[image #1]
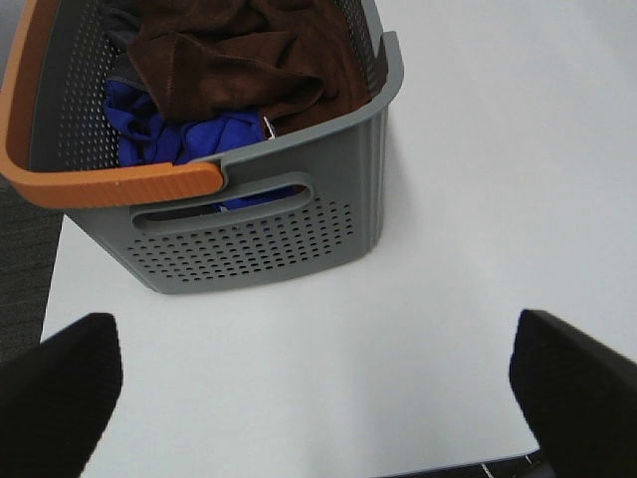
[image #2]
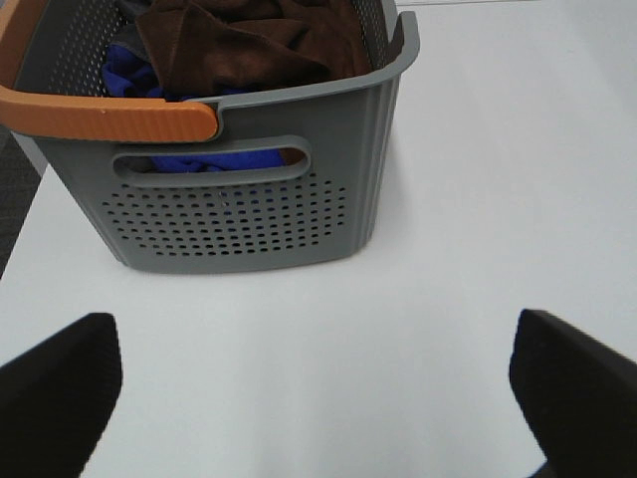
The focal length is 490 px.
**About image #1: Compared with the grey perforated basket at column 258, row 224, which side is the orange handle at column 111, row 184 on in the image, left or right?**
Left

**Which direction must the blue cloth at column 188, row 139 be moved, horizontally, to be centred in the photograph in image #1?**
Right

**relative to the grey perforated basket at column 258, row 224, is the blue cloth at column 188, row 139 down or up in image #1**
Up

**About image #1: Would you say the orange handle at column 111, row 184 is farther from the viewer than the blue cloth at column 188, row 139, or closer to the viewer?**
Closer

